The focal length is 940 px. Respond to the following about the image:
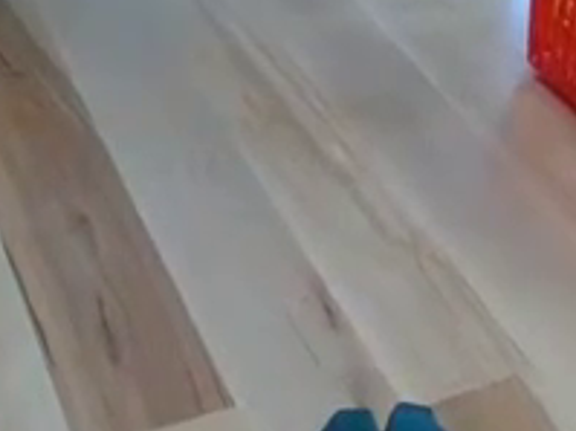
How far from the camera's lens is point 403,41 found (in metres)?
0.41

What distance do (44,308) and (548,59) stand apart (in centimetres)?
22.5

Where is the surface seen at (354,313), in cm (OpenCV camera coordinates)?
(2.0, 3.0, 28.5)

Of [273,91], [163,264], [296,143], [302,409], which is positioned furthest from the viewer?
[273,91]

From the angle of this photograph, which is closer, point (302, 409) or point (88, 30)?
point (302, 409)

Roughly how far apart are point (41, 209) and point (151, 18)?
0.410 ft

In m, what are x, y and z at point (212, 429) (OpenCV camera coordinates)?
(-0.020, 0.057, 0.247)

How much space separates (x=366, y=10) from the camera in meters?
0.42

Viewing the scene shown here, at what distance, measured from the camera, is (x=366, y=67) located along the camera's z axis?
387 mm

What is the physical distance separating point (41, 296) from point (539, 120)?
8.07 inches

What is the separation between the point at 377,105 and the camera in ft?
1.21

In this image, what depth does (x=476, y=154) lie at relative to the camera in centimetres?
35.1

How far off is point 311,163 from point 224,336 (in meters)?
0.09

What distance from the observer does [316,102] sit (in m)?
0.36

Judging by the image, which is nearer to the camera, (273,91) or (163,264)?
(163,264)

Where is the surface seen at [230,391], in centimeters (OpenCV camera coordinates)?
(-1.6, 4.9, 25.7)

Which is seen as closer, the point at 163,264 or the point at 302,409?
the point at 302,409

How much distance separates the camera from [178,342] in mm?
268

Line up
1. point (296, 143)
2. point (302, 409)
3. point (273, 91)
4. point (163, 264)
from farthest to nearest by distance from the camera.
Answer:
1. point (273, 91)
2. point (296, 143)
3. point (163, 264)
4. point (302, 409)

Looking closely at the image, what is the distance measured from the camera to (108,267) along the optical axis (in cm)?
28.8

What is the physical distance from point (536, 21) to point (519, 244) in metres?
0.11

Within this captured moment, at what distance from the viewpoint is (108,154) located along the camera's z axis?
0.33m

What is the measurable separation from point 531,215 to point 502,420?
9.3cm
